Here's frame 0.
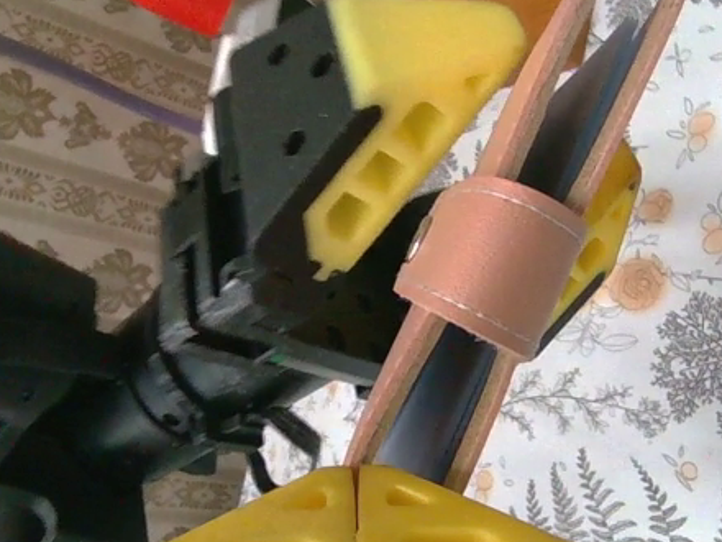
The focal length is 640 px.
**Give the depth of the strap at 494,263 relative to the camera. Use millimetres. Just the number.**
93

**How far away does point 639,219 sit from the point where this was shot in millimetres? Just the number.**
329

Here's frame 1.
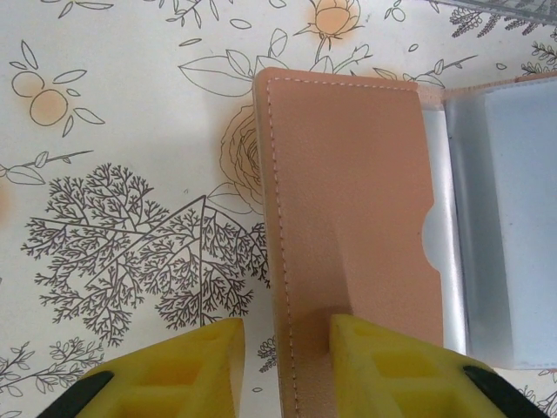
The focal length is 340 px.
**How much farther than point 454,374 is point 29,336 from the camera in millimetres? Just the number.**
50

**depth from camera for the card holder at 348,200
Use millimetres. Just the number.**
101

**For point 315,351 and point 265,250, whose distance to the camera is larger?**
point 265,250

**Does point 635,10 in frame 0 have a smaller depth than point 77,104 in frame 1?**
no

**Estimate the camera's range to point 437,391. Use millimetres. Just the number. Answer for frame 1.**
58

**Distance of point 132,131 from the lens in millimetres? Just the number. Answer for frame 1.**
116

